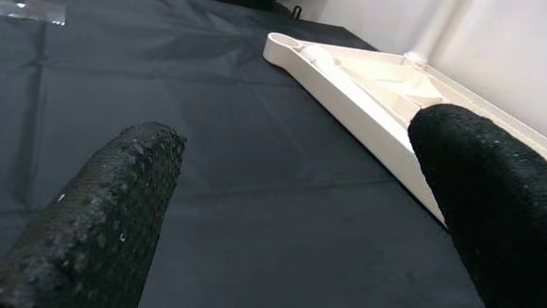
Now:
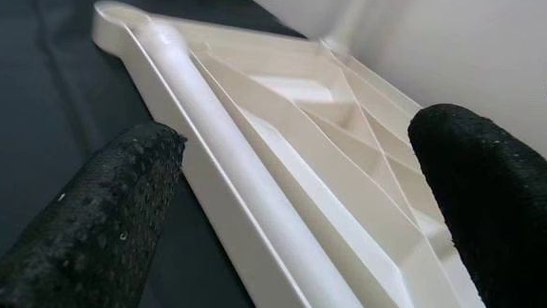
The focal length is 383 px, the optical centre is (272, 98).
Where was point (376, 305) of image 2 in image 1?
hidden
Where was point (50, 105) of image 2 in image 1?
[261, 106]
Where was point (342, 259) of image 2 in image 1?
hidden
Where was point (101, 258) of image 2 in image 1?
on the gripper
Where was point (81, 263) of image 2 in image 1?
on the gripper
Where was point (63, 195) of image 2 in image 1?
on the gripper
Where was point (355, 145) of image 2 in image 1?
hidden
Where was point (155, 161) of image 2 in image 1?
on the gripper
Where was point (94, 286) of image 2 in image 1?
on the gripper
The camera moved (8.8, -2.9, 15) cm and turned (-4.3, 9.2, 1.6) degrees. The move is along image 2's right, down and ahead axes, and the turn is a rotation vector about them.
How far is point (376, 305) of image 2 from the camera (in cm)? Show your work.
In image 1: hidden, so can't triangulate
Depth by eye ≈ 21.1 cm
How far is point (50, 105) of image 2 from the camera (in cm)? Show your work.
In image 1: (261, 106)
Lens distortion: small
With the camera's turn undone = (261, 106) rotated by (4.3, -9.2, -1.6) degrees = (198, 78)
Disparity in x = 198 − 50 = 148 px
Pixels from centre = 198 − 272 = -74 px
Depth = (focal length × move right − pixels from centre × move ahead) ÷ disparity = (383 × 8.8 − (-74) × 15) ÷ 148 = (3370.4 − (-1110)) ÷ 148 = 4480.4 ÷ 148 = 30.3 cm
